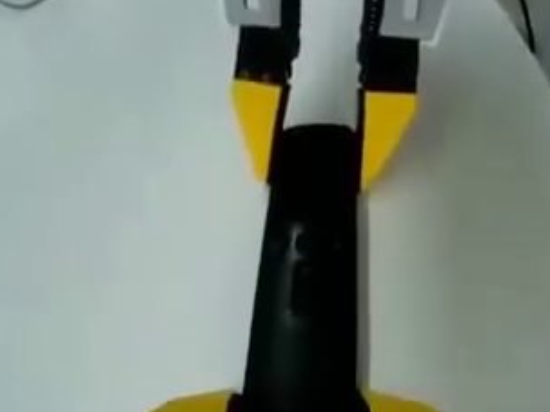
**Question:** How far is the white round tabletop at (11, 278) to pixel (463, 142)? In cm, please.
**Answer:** 25

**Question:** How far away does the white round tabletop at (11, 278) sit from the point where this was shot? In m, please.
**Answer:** 0.16

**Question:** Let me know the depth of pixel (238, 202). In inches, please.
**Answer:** 7

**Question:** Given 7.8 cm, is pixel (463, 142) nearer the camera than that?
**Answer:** No.

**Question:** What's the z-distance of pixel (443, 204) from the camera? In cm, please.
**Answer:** 17

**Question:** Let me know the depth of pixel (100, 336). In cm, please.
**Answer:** 14

